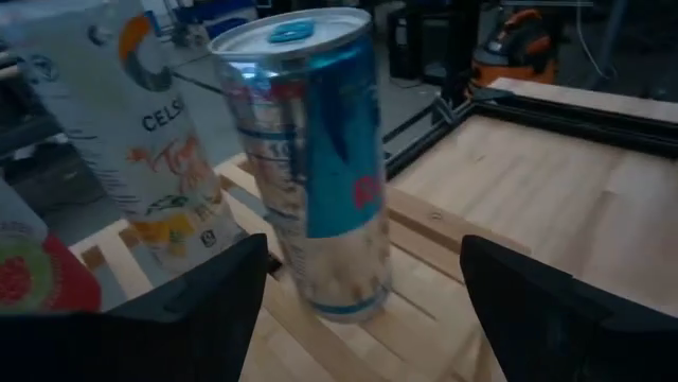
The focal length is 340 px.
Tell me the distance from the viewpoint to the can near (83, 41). approximately 132 millimeters
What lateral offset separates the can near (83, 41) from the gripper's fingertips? 111 millimeters to the left
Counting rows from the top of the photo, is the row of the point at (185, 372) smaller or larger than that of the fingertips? larger
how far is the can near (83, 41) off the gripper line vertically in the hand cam 66 millimeters up
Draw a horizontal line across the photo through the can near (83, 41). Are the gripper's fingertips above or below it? below
